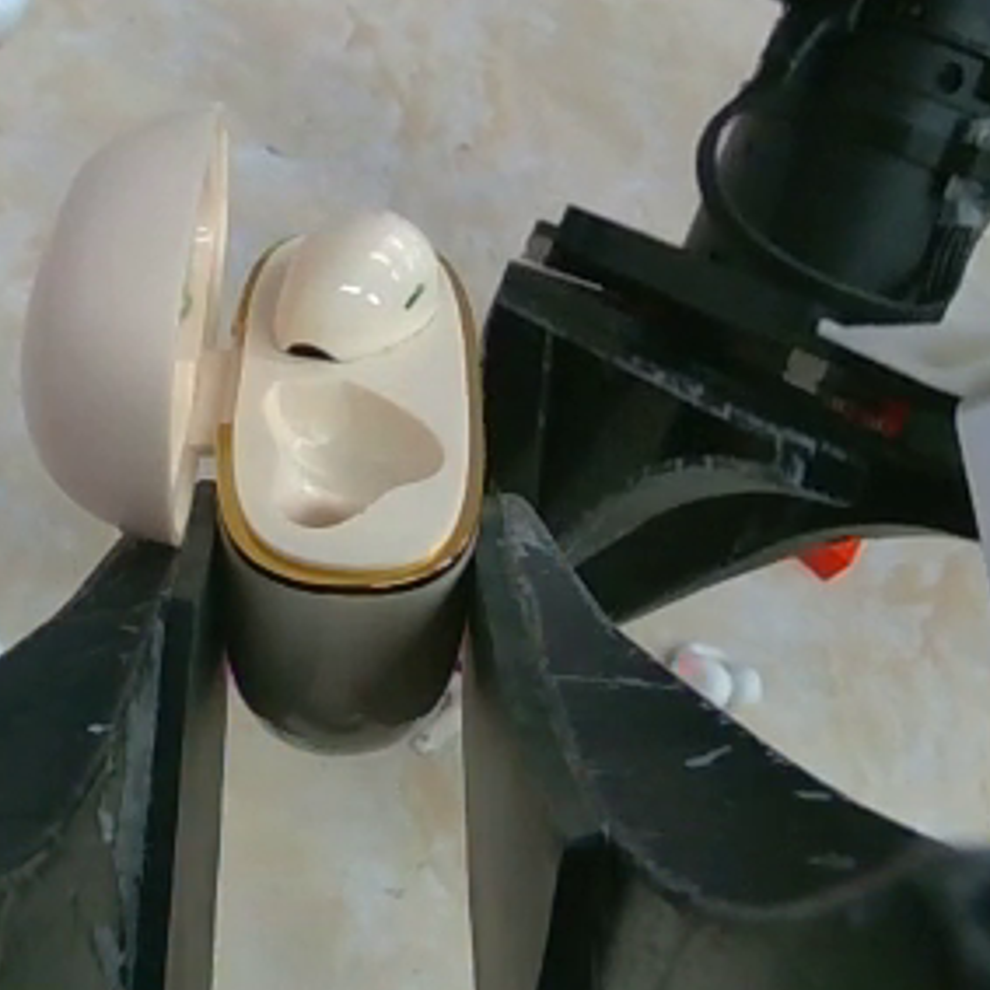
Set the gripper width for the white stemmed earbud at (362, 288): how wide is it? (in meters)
Looks like 0.016 meters.

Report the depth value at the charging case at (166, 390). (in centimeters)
It's about 11.6 centimeters away.

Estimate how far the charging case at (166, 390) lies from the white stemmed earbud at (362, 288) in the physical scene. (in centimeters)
Roughly 2.2 centimeters in a straight line.

